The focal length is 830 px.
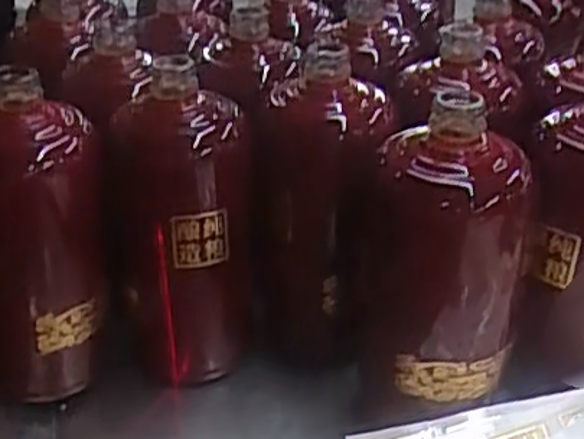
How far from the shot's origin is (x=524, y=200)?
411mm

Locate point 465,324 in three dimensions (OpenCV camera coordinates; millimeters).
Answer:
(92, 55, 443)

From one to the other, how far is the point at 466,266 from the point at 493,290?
21 mm

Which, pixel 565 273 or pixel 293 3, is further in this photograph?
pixel 293 3

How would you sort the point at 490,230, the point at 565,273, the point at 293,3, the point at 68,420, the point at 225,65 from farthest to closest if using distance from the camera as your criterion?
the point at 293,3 → the point at 225,65 → the point at 68,420 → the point at 565,273 → the point at 490,230

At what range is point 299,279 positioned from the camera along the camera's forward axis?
57.5cm

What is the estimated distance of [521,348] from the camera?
18.72 inches

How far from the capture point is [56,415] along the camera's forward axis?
49.9cm

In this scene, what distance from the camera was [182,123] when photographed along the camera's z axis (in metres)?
0.448

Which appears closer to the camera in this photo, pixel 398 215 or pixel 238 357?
pixel 398 215

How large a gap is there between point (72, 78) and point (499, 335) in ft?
0.999

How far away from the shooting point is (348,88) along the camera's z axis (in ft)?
1.580

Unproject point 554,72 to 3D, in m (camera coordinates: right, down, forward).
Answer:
(0.168, -0.094, 0.537)

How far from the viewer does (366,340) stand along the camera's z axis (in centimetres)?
49.4

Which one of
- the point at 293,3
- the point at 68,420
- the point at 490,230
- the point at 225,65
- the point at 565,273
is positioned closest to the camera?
the point at 490,230

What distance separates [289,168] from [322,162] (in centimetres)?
2.0

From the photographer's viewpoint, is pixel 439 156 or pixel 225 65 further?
pixel 225 65

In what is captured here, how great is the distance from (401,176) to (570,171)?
0.310ft

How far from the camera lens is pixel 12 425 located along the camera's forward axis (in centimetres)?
48.5

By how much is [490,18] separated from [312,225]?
0.678ft

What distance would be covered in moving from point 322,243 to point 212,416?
135 millimetres

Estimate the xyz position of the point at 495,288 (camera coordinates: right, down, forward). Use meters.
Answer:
(0.105, 0.035, 0.431)

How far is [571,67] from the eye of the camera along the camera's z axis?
54.5cm
